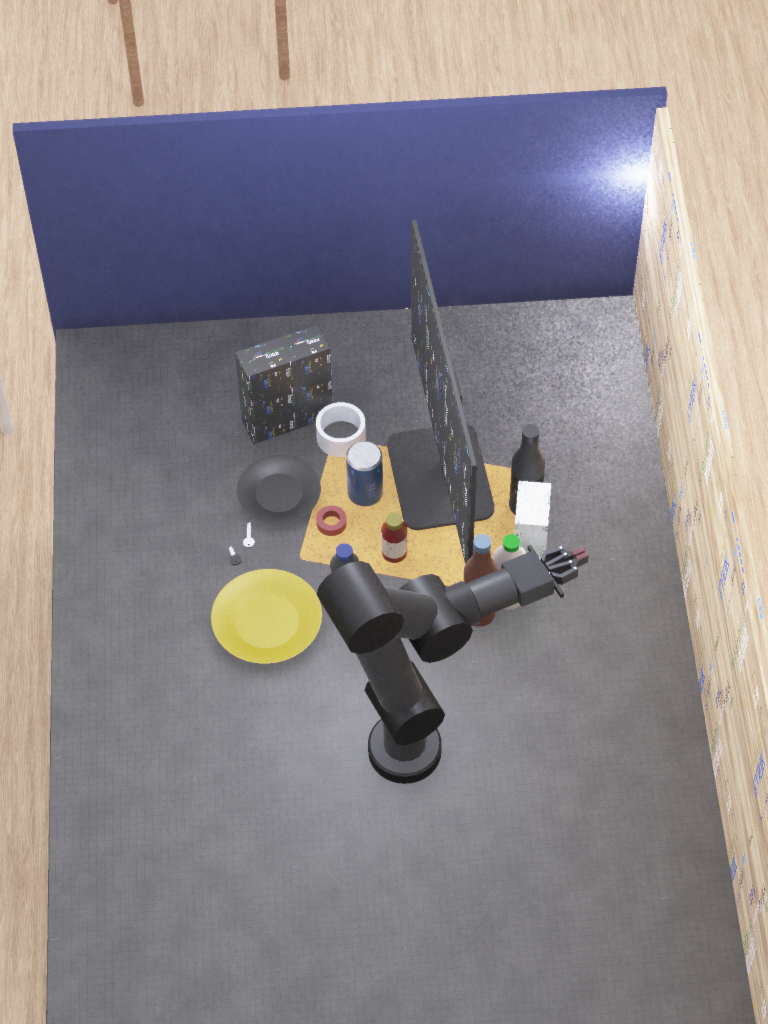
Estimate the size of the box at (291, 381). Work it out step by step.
Real size ≈ 17.6 cm
Opposite edges: (240, 399), (330, 369)
Size in pixels = √((330 - 240)² + (399 - 369)²) = 95 px
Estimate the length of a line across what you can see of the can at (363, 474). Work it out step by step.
Real size ≈ 6.3 cm
Opposite edges: (347, 474), (382, 474)
Size in pixels = 382 - 347 = 35 px
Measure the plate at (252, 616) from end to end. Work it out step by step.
Real size ≈ 19.5 cm
Opposite edges: (211, 616), (321, 616)
Size in pixels = 321 - 211 = 110 px
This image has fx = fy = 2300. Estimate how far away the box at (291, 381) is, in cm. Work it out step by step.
Depth = focal length × real size / size in pixels = 2300 × 17.6 / 95 = 426.1 cm
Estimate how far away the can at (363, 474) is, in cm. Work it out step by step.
Depth = focal length × real size / size in pixels = 2300 × 6.3 / 35 = 414.0 cm
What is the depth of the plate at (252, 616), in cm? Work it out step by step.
Depth = focal length × real size / size in pixels = 2300 × 19.5 / 110 = 407.7 cm
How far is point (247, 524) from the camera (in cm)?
421.1
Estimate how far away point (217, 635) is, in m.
4.056
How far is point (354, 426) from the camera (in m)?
4.337
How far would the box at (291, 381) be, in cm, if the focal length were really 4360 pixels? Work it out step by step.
Depth = focal length × real size / size in pixels = 4360 × 17.6 / 95 = 807.7 cm
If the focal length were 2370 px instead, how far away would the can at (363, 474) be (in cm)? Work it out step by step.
Depth = focal length × real size / size in pixels = 2370 × 6.3 / 35 = 426.6 cm
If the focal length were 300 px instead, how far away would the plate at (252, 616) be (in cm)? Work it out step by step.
Depth = focal length × real size / size in pixels = 300 × 19.5 / 110 = 53.2 cm
